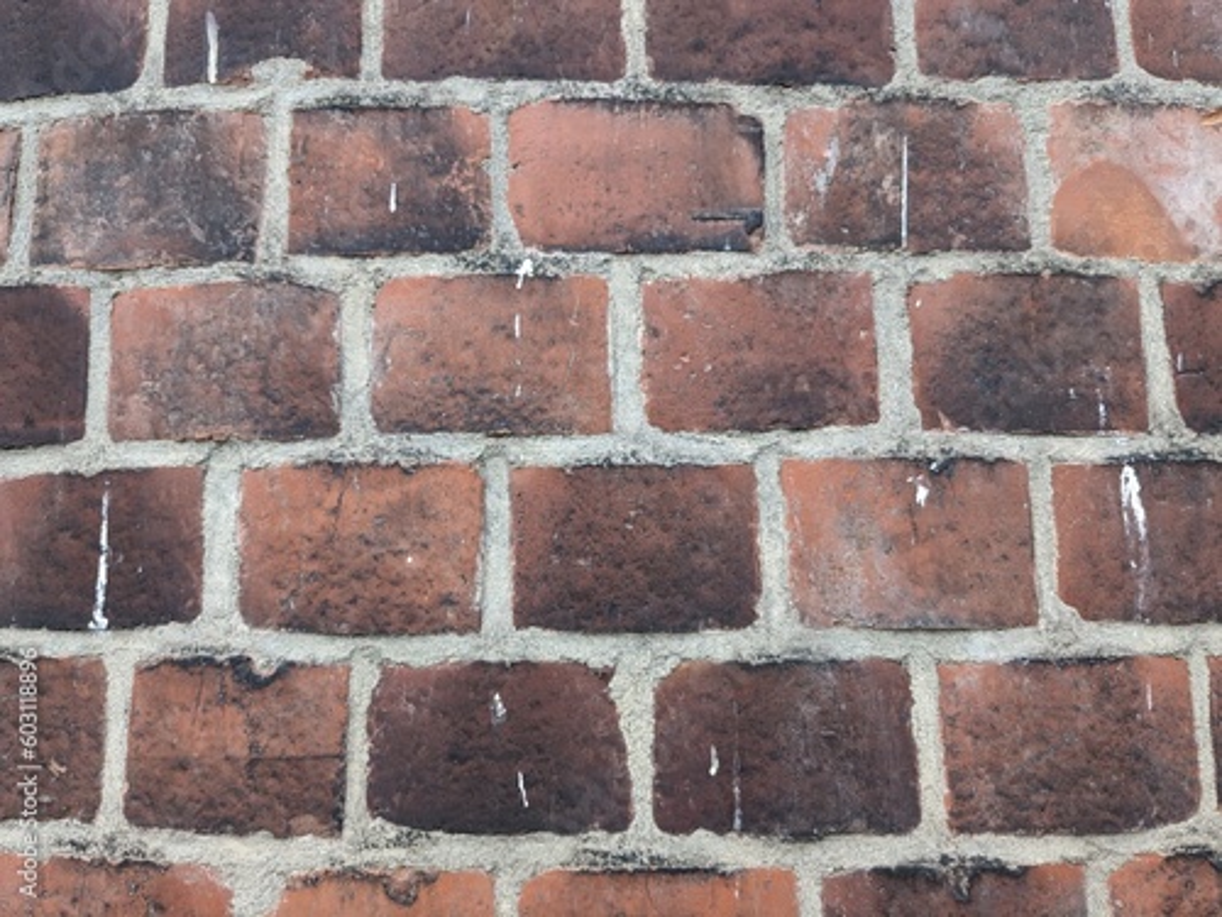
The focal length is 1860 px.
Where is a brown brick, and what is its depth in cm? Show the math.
Location: (497, 749)
Edges: (370, 739), (626, 761)
Apparent span = √((626 − 370)² + (761 − 739)²) = 257 px
True span ≈ 11.5 cm
Depth = focal length × true span / apparent span = 1860 × 11.5 / 257 = 83.2 cm
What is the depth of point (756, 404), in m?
0.853
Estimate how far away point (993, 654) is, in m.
0.841
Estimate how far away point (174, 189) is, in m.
0.876
